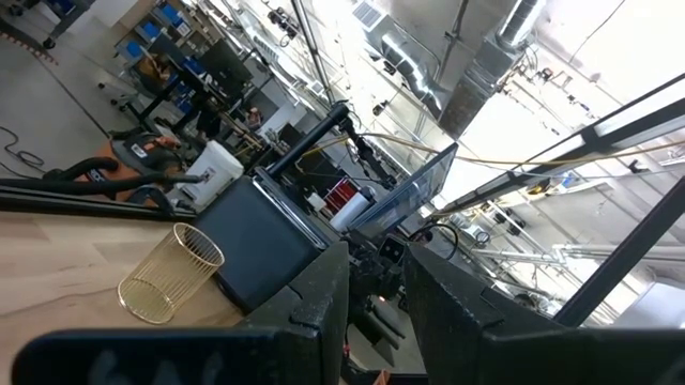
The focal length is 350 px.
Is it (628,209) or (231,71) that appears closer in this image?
(628,209)

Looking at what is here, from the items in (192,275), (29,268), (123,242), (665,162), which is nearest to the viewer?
(29,268)

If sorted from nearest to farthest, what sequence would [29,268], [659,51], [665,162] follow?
[29,268], [659,51], [665,162]

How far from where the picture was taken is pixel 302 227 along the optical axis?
658mm

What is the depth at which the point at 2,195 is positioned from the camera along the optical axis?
1.246 feet

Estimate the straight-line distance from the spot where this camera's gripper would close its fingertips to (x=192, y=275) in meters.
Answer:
0.396

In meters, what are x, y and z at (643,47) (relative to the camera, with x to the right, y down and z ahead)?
(1.656, -0.823, 1.906)

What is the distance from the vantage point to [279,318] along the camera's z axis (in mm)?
61

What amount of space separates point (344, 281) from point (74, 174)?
2399 millimetres

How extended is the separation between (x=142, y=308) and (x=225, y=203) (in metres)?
0.259

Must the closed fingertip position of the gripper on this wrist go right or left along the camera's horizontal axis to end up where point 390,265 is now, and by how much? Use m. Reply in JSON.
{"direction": "right", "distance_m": 0.064}

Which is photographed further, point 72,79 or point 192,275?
point 72,79

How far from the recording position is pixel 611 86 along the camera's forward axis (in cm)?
221.4

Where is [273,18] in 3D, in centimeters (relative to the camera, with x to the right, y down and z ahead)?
(-94.4, -232.2, 452.0)

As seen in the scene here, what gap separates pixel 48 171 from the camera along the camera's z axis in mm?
2153

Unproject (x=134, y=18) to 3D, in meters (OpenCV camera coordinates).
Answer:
(-2.855, -2.395, 4.638)

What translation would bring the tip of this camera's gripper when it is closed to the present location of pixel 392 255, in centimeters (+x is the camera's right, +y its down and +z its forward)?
(7.8, 9.2, 54.3)

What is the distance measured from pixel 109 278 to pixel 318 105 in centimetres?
445.8

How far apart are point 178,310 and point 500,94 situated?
3178 mm

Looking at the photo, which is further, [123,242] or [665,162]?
[665,162]

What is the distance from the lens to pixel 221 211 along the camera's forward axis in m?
0.651

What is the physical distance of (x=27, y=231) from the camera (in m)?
0.385

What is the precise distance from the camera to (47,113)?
109.18 inches

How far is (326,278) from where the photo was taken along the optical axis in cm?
7.9

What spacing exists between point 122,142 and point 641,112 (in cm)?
271.5

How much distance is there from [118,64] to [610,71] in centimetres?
557.9

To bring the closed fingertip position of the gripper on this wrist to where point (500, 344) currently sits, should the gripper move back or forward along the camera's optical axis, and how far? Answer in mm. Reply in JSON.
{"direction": "back", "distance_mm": 57}
